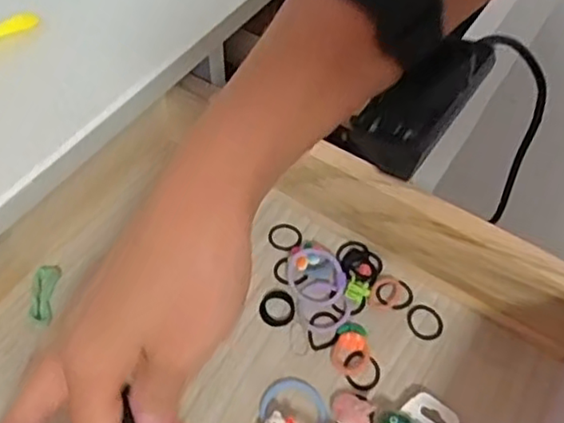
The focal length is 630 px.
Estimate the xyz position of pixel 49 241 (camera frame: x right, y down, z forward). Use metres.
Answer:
(-0.148, 0.019, 0.398)

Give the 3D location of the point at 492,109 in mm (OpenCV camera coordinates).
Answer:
(179, -88, 542)

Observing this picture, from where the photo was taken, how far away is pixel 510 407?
340 millimetres

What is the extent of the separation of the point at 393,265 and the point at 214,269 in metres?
0.190

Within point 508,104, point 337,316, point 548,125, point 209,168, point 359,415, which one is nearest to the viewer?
point 209,168

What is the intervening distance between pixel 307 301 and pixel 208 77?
163 mm

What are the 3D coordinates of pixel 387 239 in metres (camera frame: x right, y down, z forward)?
(0.062, 0.016, 0.382)

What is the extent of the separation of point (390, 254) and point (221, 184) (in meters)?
0.193

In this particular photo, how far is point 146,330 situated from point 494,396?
0.203 m

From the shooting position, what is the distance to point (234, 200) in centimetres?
22.6

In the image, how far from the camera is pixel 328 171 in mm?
368

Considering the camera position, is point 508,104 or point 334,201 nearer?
point 334,201

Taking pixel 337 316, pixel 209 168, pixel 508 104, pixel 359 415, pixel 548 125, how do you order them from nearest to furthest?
pixel 209 168 → pixel 359 415 → pixel 337 316 → pixel 508 104 → pixel 548 125

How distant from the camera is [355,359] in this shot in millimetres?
359

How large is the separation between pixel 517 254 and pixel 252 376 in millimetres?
155

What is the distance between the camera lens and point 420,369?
35.8 centimetres

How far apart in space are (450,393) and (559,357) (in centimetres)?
6.5

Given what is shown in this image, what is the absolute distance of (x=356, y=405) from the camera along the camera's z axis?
1.126ft

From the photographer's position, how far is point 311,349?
363 mm

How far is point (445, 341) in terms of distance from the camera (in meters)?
0.368

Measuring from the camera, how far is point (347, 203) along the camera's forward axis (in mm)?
380

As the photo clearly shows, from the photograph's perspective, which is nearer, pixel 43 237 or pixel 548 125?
pixel 43 237
